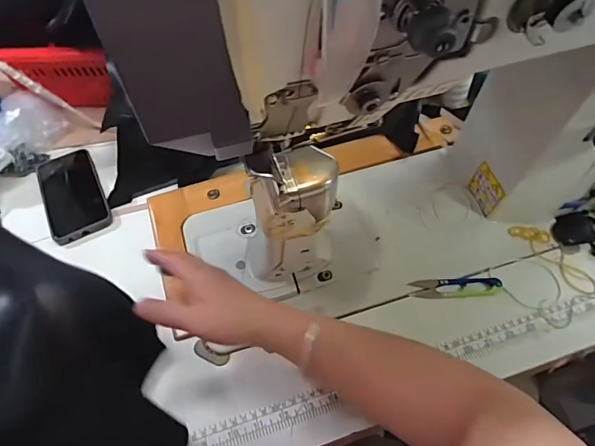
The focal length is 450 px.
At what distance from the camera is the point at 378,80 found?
0.819ft

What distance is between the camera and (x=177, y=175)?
0.616 metres

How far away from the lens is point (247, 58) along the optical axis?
21.1 centimetres

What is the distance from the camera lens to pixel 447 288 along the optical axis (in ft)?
1.698

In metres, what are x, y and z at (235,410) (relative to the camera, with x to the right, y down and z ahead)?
(-0.061, 0.185, 0.457)

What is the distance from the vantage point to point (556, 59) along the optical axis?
361 millimetres

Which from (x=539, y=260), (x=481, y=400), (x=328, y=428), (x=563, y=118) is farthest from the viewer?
(x=539, y=260)

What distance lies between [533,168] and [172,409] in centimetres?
43.9

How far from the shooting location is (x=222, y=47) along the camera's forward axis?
20.2cm

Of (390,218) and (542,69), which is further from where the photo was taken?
(390,218)

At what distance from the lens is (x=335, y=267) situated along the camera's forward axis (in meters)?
0.527

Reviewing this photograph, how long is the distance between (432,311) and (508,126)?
0.215 meters

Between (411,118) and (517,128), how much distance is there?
0.192 m

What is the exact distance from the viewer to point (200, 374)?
47.6 cm

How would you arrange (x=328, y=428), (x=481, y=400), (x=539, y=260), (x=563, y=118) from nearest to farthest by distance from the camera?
(x=481, y=400)
(x=563, y=118)
(x=328, y=428)
(x=539, y=260)

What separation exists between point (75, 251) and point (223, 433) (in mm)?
296

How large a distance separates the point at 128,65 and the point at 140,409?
302 millimetres

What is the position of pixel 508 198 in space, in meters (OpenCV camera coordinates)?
(0.242, -0.029, 0.511)

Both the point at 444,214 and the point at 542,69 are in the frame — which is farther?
the point at 444,214

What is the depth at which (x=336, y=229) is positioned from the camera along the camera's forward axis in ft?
1.789

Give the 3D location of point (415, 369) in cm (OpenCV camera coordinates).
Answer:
(9.7, 11.9, 37.5)

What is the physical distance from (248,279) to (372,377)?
0.634 feet

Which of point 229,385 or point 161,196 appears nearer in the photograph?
point 229,385
